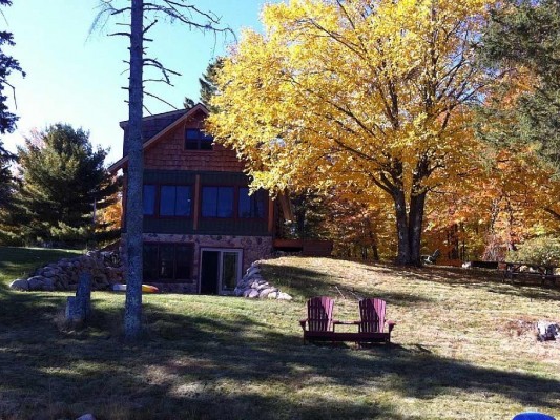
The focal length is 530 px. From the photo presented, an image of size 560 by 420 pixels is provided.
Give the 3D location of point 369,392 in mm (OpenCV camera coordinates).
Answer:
(1192, 2434, 7116)

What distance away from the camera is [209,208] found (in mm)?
22737

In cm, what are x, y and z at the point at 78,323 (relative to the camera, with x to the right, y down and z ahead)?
(-377, 213, 996)

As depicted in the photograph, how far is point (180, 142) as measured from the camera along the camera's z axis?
900 inches

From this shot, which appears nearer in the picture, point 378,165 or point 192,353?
point 192,353

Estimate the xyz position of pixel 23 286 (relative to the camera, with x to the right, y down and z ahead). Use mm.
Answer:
(-6852, 2035, 14249)

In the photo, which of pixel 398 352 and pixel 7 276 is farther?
pixel 7 276

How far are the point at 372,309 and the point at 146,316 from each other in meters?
4.54

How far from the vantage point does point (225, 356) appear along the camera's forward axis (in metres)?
8.68

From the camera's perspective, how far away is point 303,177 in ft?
61.8

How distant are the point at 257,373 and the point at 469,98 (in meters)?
13.7

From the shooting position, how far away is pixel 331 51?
17576 millimetres

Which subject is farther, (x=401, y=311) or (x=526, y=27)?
(x=401, y=311)

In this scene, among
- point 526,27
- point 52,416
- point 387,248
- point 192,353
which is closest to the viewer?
point 52,416

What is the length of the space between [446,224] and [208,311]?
19258 millimetres

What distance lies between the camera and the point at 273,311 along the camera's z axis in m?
12.5

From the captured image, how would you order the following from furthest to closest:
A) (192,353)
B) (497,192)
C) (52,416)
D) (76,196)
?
(76,196)
(497,192)
(192,353)
(52,416)

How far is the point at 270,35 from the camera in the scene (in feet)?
59.3

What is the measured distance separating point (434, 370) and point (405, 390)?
1.38 metres

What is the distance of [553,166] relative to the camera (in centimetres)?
1067

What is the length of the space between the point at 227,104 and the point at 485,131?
9.62 m

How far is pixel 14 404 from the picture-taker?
655 cm

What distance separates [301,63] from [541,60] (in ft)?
27.2
